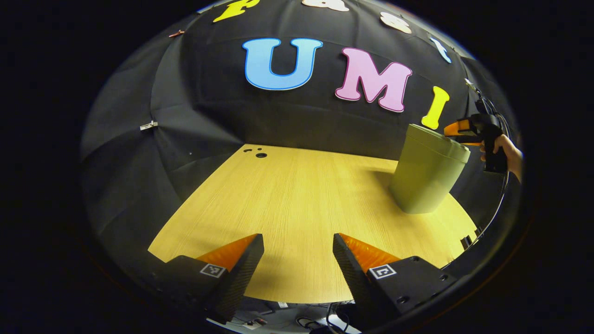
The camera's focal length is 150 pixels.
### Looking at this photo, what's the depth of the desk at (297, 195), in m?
0.455 metres

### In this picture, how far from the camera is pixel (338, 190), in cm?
49.8 centimetres

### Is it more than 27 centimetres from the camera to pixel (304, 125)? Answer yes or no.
yes

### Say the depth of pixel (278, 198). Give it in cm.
43.2 centimetres

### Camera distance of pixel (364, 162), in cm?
72.5 centimetres

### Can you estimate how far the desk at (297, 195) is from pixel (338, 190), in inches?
5.9 inches

